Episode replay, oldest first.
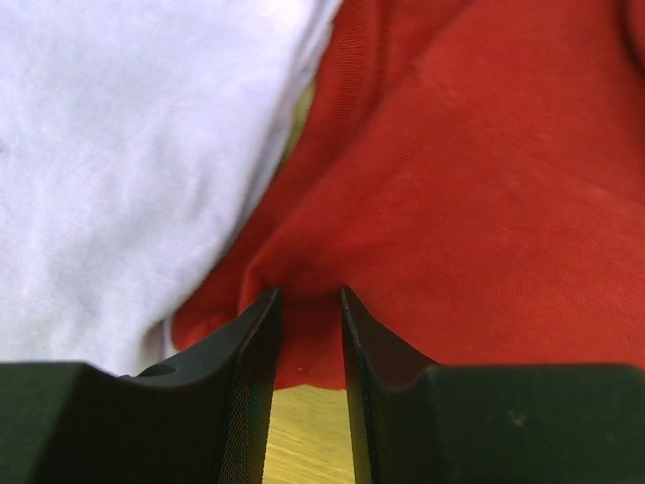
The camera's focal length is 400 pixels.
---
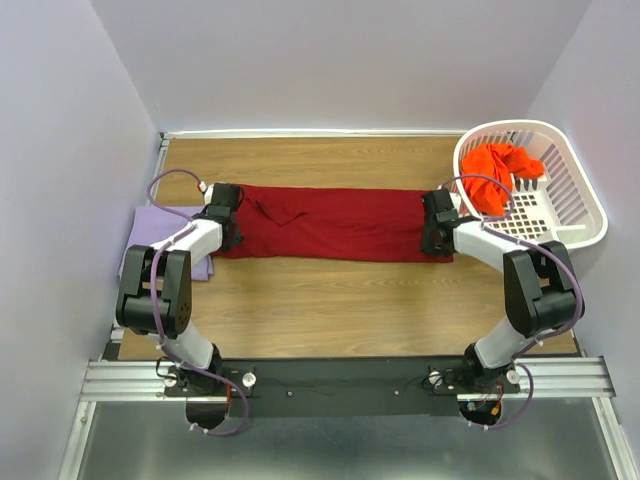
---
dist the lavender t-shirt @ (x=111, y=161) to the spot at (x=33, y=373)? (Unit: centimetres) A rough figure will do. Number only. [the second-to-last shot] 12
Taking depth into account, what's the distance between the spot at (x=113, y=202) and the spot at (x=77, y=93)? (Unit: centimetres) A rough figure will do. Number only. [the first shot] 4
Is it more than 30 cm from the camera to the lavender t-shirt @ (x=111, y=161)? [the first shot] no
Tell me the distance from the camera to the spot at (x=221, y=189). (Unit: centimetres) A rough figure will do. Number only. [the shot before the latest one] 13
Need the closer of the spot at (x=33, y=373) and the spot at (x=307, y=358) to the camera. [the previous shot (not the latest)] spot at (x=33, y=373)
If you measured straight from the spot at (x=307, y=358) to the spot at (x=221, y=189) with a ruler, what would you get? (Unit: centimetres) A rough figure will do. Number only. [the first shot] 7
